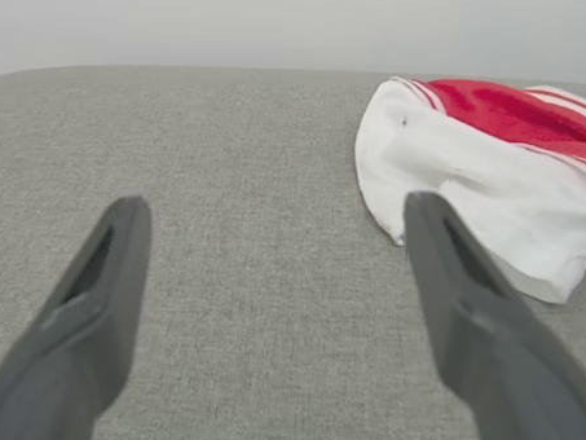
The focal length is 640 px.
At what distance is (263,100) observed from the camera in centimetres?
41.4

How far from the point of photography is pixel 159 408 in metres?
0.237

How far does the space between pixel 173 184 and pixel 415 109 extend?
5.21 inches

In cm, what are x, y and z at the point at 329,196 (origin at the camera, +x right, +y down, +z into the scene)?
(1.8, -1.2, 32.3)

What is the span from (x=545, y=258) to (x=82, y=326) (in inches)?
8.49

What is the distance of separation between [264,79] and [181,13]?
0.526 feet

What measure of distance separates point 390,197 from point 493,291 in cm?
22.7

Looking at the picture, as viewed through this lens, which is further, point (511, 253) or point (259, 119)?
point (259, 119)

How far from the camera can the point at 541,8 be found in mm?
513

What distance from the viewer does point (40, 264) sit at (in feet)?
0.964

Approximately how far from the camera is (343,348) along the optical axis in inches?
9.94

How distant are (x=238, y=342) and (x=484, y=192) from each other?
0.404 feet

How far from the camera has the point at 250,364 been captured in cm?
25.0

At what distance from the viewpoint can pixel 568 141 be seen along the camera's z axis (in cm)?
30.8

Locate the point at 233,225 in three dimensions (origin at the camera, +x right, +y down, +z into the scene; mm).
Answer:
(-29, 2, 310)

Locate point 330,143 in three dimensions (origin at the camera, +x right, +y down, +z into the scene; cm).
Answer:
(2.1, -4.4, 36.5)

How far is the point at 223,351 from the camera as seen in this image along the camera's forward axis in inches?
9.99

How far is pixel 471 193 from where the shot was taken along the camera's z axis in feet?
0.943

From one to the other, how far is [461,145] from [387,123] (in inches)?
1.85
